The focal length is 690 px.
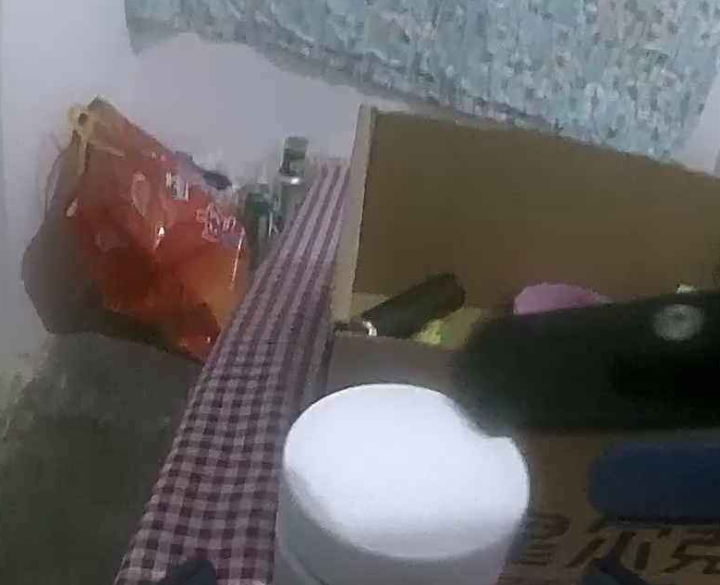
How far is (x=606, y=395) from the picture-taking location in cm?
10.1

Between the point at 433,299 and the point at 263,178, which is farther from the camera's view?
the point at 263,178

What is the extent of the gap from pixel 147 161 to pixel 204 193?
0.113 meters

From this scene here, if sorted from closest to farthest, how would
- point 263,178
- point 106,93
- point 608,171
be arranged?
point 608,171 < point 106,93 < point 263,178

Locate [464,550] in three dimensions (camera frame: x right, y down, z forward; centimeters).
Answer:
(2.0, 4.9, 12.5)

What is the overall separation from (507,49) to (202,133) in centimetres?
66.4

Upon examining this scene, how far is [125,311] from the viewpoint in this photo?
1.057m

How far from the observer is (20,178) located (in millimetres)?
947

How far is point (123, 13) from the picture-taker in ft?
4.112

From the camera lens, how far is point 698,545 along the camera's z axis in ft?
0.711

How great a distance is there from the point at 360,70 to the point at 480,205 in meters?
1.084

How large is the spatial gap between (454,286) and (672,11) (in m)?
1.193

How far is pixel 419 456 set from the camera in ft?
0.477

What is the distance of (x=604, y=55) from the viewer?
1.324m

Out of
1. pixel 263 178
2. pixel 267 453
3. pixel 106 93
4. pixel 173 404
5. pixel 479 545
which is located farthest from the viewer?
pixel 263 178

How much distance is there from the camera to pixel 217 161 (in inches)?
58.73

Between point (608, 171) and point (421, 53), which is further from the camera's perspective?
point (421, 53)

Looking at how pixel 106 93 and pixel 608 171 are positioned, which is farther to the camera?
pixel 106 93

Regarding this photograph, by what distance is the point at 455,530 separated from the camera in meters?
0.128

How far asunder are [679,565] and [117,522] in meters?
0.729

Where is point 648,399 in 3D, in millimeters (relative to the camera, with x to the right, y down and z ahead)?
(44, 15, 98)

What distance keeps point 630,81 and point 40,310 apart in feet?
3.990

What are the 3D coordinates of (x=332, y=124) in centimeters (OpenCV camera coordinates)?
(-6.1, -36.1, 144.9)
